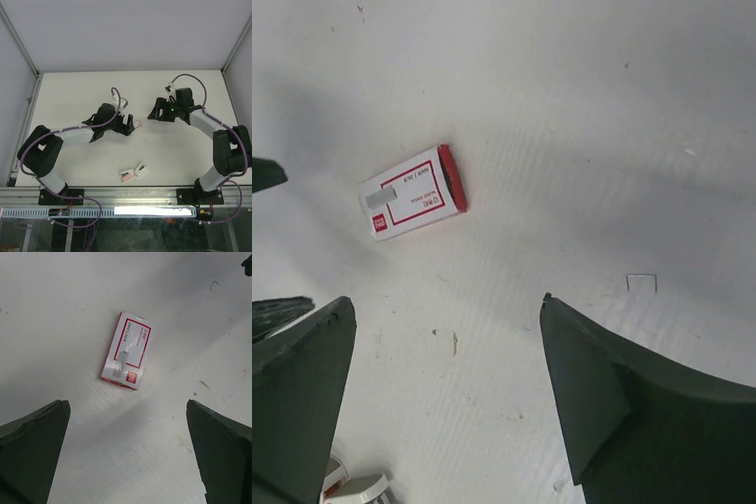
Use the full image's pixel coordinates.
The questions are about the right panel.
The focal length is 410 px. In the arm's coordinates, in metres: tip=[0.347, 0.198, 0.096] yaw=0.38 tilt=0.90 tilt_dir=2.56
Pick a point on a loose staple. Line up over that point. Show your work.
Loose staple: pixel (641, 280)
Going straight down, the gripper lands at: (538, 266)
Offset right in the picture: about 0.049 m
Offset up in the picture: about 0.000 m
Picture right, in the arm's axes = (cos(yaw), sin(yaw)) = (cos(0.38), sin(0.38)) = (0.929, 0.371)
Picture up, in the arm's axes = (-sin(yaw), cos(yaw)) = (-0.371, 0.929)
Move = offset right * picture right + offset up * picture up = 0.049 * (0.929, 0.371) + 0.000 * (-0.371, 0.929) = (0.046, 0.018) m
Target = tip + move = (0.347, 0.198) + (0.046, 0.018) = (0.393, 0.216) m
Length of the move = sqrt(0.046^2 + 0.018^2) = 0.049 m
Lined up already (within 0.02 m)? 0.049 >= 0.02, so no
